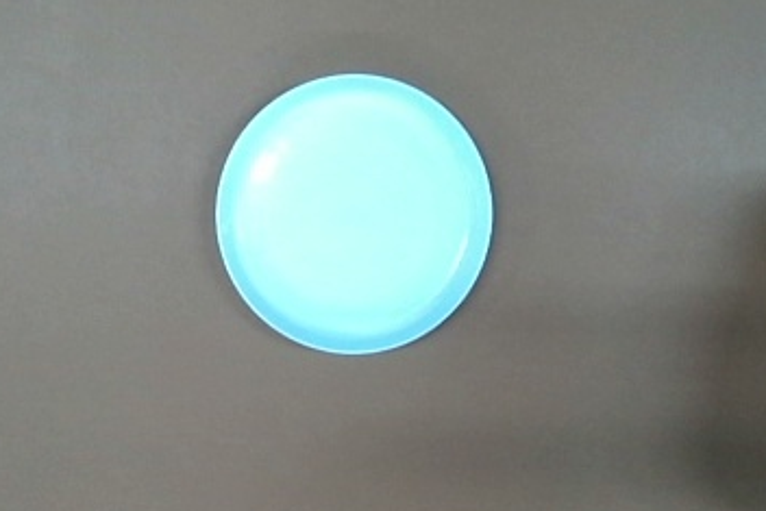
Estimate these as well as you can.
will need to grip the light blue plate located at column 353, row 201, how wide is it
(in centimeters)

19 centimeters

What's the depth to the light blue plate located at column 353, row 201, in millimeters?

579 millimeters

